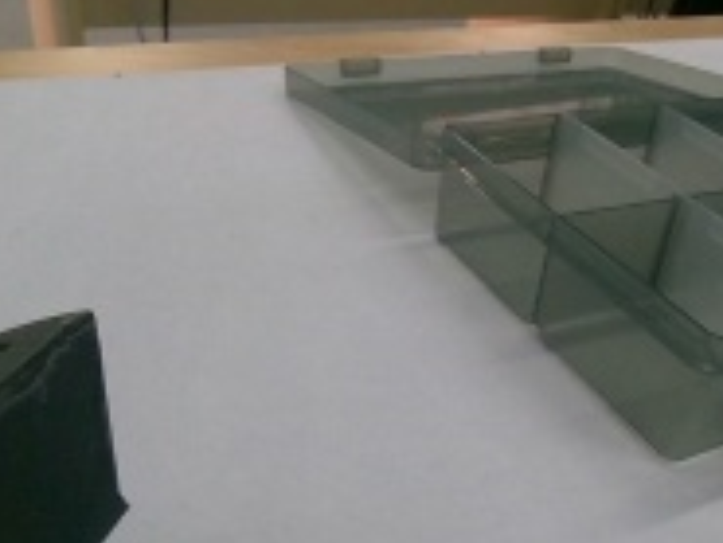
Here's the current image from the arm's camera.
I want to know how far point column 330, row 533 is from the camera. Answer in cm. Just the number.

18.7

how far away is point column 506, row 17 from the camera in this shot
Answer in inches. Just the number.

72.6

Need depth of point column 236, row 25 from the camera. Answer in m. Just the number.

1.649

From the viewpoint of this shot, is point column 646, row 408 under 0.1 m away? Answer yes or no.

No

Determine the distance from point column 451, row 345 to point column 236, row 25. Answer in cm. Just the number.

150.3

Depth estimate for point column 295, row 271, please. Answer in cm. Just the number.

27.7

